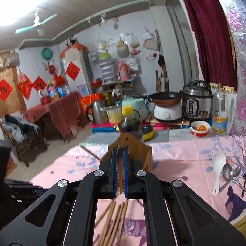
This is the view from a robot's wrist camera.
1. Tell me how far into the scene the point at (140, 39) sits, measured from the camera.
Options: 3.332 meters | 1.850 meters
1.850 meters
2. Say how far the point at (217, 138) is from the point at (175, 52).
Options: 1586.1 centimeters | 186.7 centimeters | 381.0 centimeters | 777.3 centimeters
186.7 centimeters
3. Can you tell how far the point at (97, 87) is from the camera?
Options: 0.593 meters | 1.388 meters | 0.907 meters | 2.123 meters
2.123 meters
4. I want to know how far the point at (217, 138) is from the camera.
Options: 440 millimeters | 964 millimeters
440 millimeters
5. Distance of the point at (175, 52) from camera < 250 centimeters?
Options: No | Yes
Yes
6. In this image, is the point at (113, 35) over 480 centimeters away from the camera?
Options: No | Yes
No
